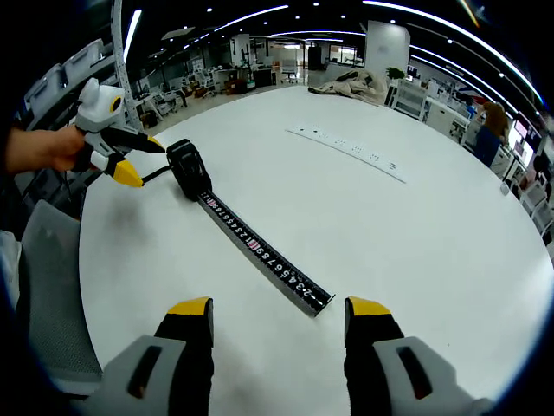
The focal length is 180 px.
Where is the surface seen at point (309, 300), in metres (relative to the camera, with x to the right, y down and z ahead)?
(0.027, 0.081, 0.158)

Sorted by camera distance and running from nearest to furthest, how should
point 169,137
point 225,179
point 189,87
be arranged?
point 225,179 → point 169,137 → point 189,87

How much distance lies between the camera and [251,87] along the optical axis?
3.903 m

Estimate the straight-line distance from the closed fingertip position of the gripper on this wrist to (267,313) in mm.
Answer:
57

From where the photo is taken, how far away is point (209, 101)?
139.88 inches

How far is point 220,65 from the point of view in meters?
3.881

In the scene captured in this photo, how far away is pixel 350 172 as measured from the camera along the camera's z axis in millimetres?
304

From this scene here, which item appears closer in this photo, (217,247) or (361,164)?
(217,247)

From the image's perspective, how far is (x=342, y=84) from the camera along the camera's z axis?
0.773 meters

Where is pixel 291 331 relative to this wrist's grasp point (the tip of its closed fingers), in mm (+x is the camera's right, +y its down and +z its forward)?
(6, 52, 26)

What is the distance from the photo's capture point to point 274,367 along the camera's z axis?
127mm

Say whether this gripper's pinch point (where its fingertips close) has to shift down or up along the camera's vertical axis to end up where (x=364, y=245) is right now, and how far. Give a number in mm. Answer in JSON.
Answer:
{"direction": "up", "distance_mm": 22}

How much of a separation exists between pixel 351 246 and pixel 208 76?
5.797m

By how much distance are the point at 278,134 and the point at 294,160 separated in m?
0.123

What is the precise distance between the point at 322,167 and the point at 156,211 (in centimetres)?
30.3

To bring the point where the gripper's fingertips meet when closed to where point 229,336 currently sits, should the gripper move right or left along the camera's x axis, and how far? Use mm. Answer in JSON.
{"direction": "left", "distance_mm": 54}

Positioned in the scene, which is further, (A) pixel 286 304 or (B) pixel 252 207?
(B) pixel 252 207

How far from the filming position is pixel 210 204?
25.3cm

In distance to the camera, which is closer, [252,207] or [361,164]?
[252,207]

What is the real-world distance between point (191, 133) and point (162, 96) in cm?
482.4

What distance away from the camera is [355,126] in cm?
44.7

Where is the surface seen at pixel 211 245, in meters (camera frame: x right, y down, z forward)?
(-0.087, 0.040, 0.218)

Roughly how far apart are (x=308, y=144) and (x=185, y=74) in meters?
6.161

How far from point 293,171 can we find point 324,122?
25.9cm

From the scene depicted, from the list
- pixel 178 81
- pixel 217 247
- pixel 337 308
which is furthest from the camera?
pixel 178 81

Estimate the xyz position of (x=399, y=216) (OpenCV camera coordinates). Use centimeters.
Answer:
(18.0, 0.3, 23.6)

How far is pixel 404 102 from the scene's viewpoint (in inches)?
73.40
